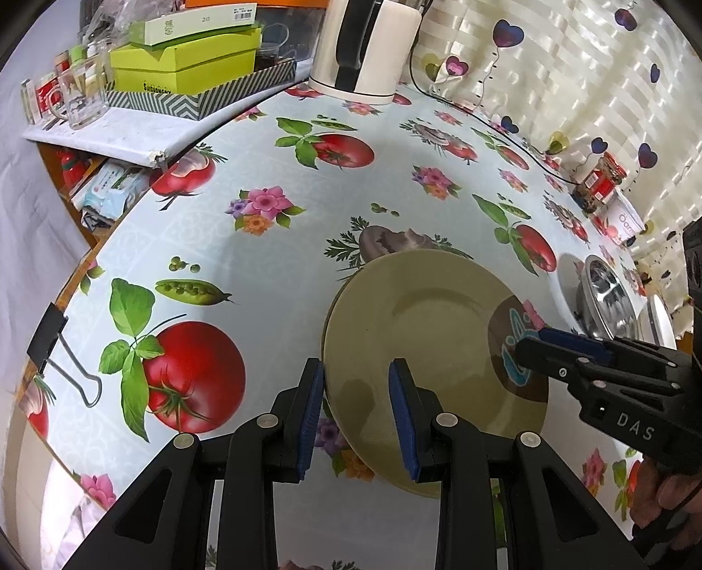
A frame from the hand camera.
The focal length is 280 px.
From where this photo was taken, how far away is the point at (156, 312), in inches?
Estimated at 5.8 inches.
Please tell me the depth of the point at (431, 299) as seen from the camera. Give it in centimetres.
It's 16.5 centimetres away.
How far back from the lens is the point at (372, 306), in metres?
0.148 metres from the camera.
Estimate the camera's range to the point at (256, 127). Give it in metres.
It's 0.267 metres away.
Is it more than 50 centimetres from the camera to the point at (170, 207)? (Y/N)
N
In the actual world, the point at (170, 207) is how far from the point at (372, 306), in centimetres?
Estimated: 18.1 centimetres.
